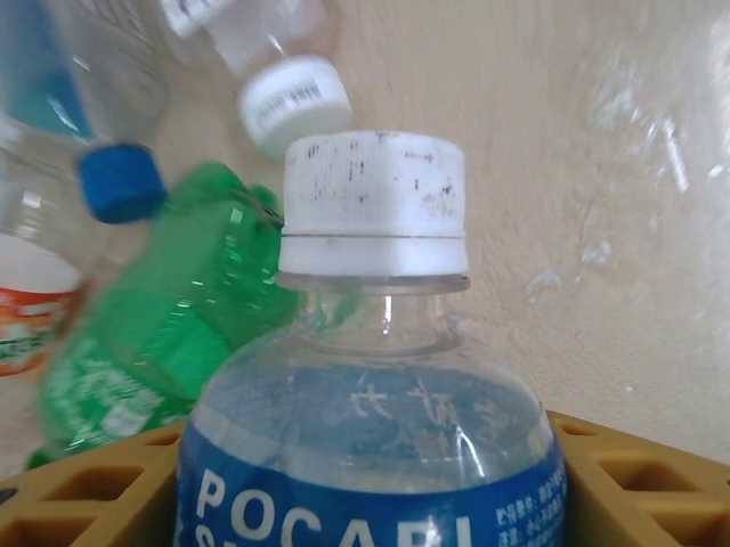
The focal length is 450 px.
Input: Camera distance of the green bottle at (x=149, y=331)? Use a full sentence.
Output: From the look of it, the green bottle at (x=149, y=331) is 14.4 centimetres from the camera.
Input: In the actual world, the green bottle at (x=149, y=331) is how far from the white cap at (x=374, y=205)? Use a full sentence.
Output: The green bottle at (x=149, y=331) and the white cap at (x=374, y=205) sit about 10.8 centimetres from each other.
Input: Give me the range from the camera to point (x=637, y=301). Use a full sentence.
Output: Point (x=637, y=301) is at a depth of 16.0 centimetres.
